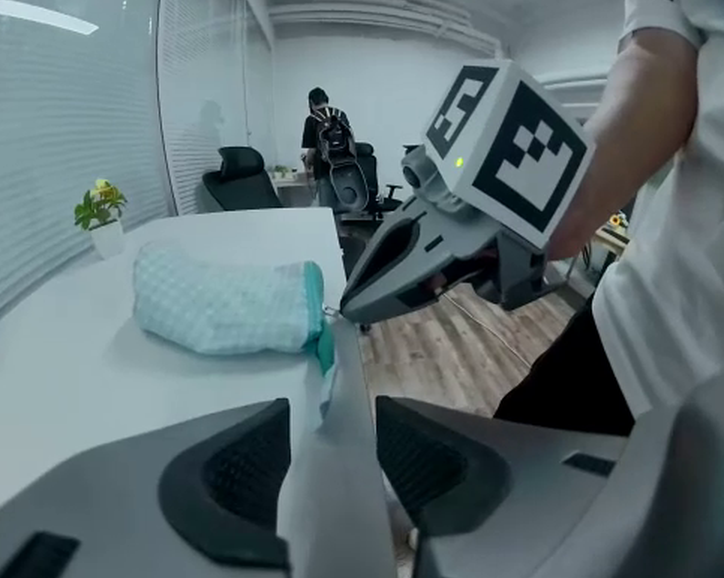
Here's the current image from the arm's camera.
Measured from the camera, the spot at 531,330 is 57.5 inches away.
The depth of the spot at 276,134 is 89.4 inches.
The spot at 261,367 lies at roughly 5.9 inches from the camera.
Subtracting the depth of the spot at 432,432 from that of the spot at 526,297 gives 3.5 inches.
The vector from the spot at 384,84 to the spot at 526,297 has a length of 131.4 inches.
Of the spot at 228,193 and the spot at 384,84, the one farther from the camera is the spot at 384,84.
